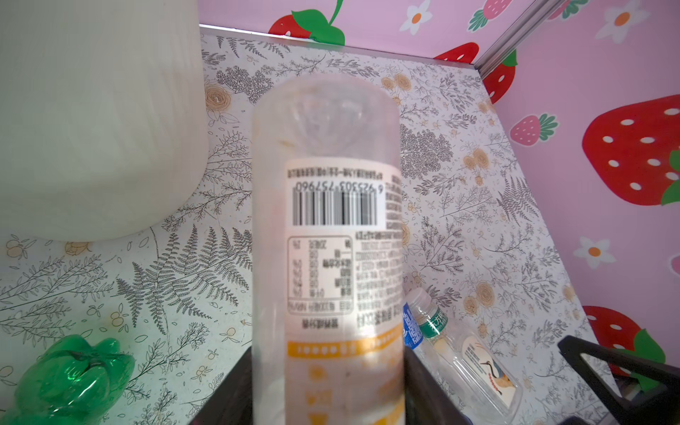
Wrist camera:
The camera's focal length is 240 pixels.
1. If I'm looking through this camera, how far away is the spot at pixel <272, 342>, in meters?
Its depth is about 0.071 meters.
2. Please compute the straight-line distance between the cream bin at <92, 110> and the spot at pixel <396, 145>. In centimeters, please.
It's about 14.9 centimeters.
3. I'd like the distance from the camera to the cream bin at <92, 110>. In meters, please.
That's 0.119 meters.
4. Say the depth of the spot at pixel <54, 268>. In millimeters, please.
The camera is 231 millimeters from the spot at pixel <54, 268>.
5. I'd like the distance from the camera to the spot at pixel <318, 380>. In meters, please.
Depth: 0.066 meters.
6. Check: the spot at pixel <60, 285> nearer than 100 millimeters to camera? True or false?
false
